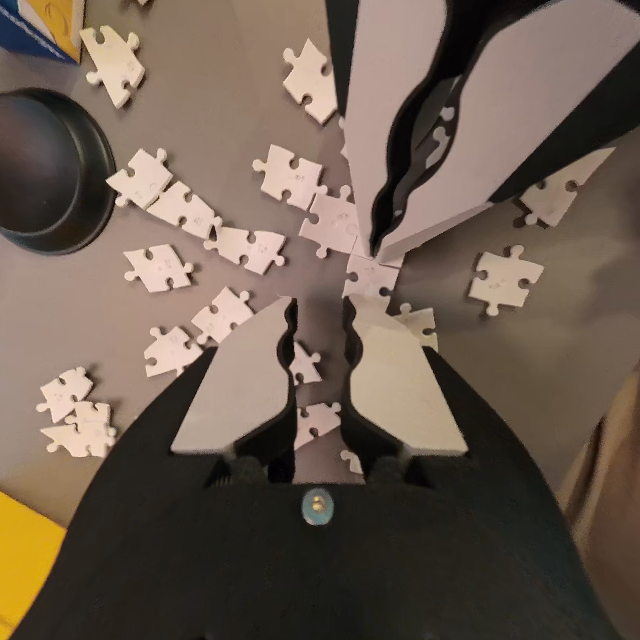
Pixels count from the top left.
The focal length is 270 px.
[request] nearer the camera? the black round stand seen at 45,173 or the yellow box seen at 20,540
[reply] That would be the black round stand.
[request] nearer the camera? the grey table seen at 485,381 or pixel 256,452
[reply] That would be pixel 256,452.
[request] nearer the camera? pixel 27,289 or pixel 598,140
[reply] That would be pixel 598,140.
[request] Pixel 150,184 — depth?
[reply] Somewhere near 15.2 centimetres.
